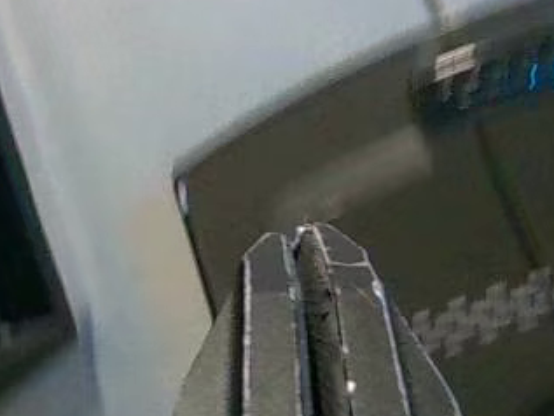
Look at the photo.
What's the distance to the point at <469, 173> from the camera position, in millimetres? 421
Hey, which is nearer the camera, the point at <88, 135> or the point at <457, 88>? point at <457, 88>
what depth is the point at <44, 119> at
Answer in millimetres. 685
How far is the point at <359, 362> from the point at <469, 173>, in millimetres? 360
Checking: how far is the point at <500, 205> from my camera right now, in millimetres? 416
